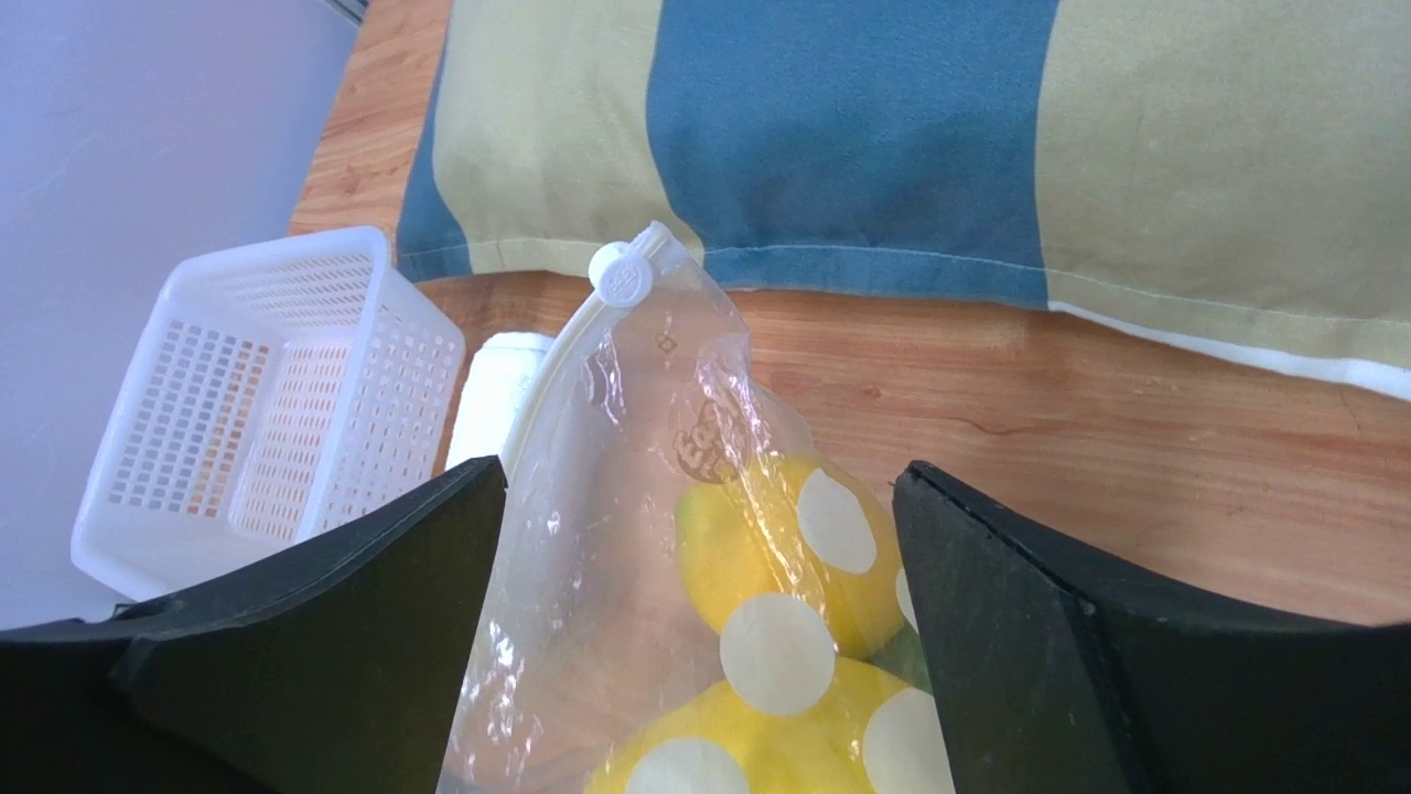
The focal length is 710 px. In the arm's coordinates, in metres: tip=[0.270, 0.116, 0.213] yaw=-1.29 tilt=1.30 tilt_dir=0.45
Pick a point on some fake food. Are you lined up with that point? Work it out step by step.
Fake food: pixel (778, 538)
Spot straight below the gripper: (791, 516)
Gap right in the image ~ -0.005 m
Gap up in the image ~ -0.005 m
Image right, in the arm's axes = (cos(yaw), sin(yaw)) = (cos(-1.29), sin(-1.29)) = (0.277, -0.961)
Image up, in the arm's axes = (-sin(yaw), cos(yaw)) = (0.961, 0.277)
Move = gap right * image right + gap up * image up = -0.005 * (0.277, -0.961) + (-0.005) * (0.961, 0.277) = (-0.006, 0.003) m
New position = tip + move = (0.270, 0.116) + (-0.006, 0.003) = (0.264, 0.119) m
Length of the move = sqrt((-0.006)**2 + 0.003**2) = 0.007 m
Lined up (within 0.02 m)? 0.007 < 0.02, so yes
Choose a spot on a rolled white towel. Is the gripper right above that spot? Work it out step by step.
Rolled white towel: pixel (497, 389)
Spot straight below the gripper: (791, 516)
Gap right in the image ~ -0.219 m
Gap up in the image ~ 0.113 m
Image right, in the arm's axes = (cos(yaw), sin(yaw)) = (cos(-1.29), sin(-1.29)) = (0.277, -0.961)
Image up, in the arm's axes = (-sin(yaw), cos(yaw)) = (0.961, 0.277)
Move = gap right * image right + gap up * image up = -0.219 * (0.277, -0.961) + 0.113 * (0.961, 0.277) = (0.048, 0.242) m
New position = tip + move = (0.270, 0.116) + (0.048, 0.242) = (0.318, 0.358) m
Length of the move = sqrt(0.048**2 + 0.242**2) = 0.247 m
Lined up (within 0.02 m)? 0.247 >= 0.02, so no
